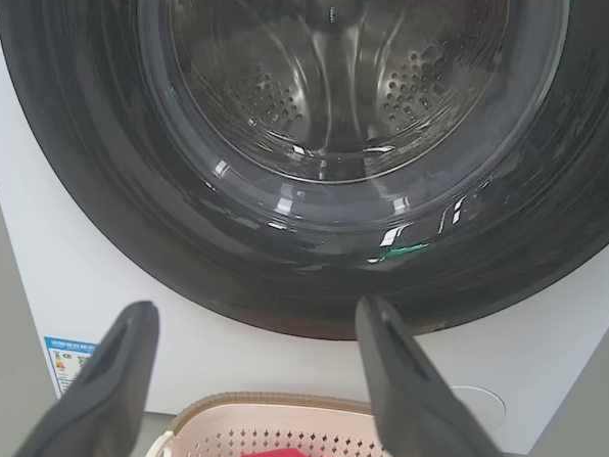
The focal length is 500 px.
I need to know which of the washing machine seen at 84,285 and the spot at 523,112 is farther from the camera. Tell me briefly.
The washing machine seen at 84,285, by depth.
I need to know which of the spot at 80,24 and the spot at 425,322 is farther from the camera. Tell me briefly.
The spot at 425,322, by depth.
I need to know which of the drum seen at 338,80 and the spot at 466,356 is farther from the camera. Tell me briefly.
The spot at 466,356, by depth.
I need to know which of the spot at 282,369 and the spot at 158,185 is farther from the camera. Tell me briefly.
The spot at 282,369, by depth.
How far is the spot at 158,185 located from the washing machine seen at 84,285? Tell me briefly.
Looks like 6.4 in.
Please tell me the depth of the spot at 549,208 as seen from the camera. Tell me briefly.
I'd say 14.8 in.
